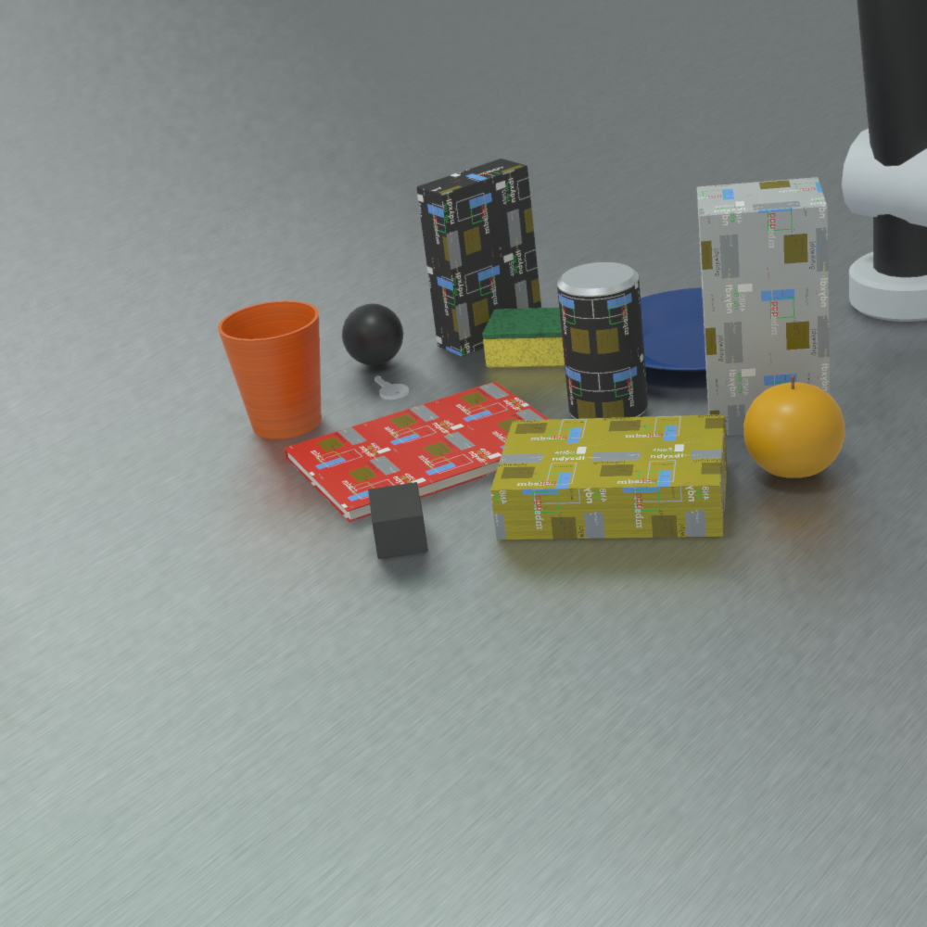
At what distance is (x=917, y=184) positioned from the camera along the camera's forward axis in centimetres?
140.7

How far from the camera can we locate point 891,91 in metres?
1.384

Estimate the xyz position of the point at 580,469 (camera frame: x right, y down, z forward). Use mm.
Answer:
(85, 4, 1195)

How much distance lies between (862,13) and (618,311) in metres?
0.335

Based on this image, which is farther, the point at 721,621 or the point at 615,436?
the point at 615,436

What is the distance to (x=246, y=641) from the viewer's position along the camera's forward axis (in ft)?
3.673

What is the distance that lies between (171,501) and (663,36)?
4.893 feet

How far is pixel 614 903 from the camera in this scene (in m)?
0.853

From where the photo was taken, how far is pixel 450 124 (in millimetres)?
2219

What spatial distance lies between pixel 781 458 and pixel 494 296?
0.400 metres

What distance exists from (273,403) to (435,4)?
5.722 ft

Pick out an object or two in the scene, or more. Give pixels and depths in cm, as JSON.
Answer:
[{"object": "book", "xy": [412, 448], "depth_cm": 133.2}, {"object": "box", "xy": [612, 478], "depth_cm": 117.7}]

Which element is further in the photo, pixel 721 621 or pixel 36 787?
pixel 721 621

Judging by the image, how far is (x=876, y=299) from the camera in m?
1.468

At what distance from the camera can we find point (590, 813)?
919 millimetres

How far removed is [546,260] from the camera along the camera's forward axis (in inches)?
67.43

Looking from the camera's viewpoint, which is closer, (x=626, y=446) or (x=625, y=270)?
(x=626, y=446)

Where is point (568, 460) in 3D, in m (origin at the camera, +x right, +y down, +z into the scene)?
(0.078, -0.002, 1.210)
